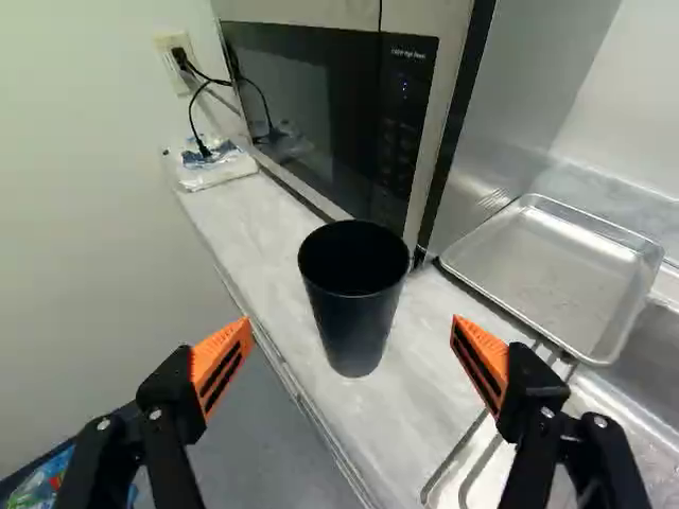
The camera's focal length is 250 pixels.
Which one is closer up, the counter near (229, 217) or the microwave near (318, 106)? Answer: the microwave
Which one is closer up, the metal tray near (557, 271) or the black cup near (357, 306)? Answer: the black cup
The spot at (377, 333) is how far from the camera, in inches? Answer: approx. 8.8 inches
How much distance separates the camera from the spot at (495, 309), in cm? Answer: approx. 35.7 centimeters
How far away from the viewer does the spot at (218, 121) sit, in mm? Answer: approx. 645 millimeters
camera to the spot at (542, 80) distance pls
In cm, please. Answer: approx. 28.4 centimeters
